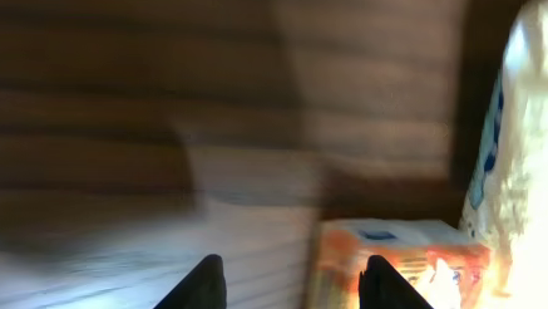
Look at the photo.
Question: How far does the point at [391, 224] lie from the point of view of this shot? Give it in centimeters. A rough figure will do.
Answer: About 14 centimeters.

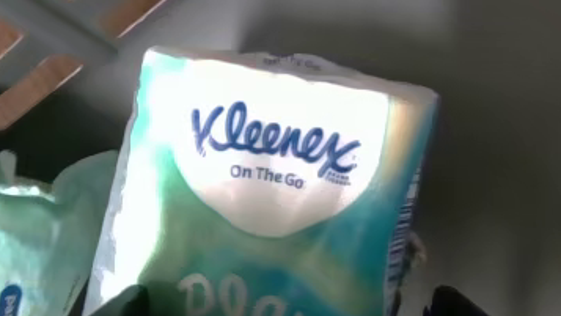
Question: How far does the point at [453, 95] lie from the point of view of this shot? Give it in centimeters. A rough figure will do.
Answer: About 13 centimeters.

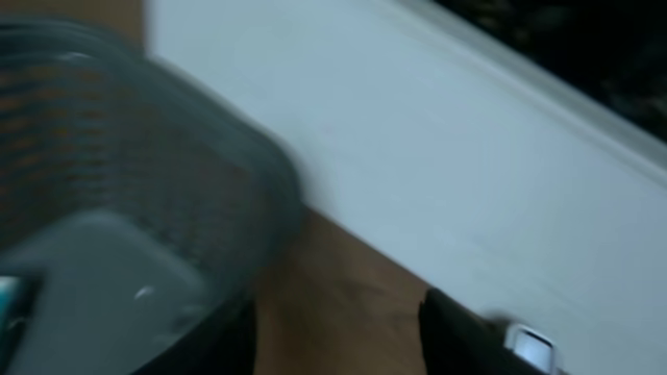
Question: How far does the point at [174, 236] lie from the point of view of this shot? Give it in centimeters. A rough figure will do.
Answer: About 44 centimeters.

